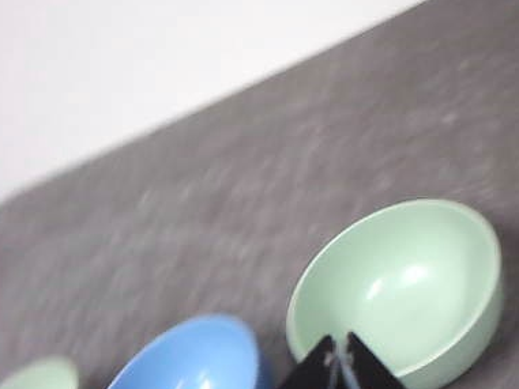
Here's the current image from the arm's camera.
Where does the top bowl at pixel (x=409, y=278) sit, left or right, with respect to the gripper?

Right

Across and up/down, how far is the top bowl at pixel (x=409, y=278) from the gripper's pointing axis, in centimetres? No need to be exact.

Right by 5cm, down by 11cm

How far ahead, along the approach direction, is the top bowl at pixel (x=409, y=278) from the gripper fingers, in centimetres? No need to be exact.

27cm

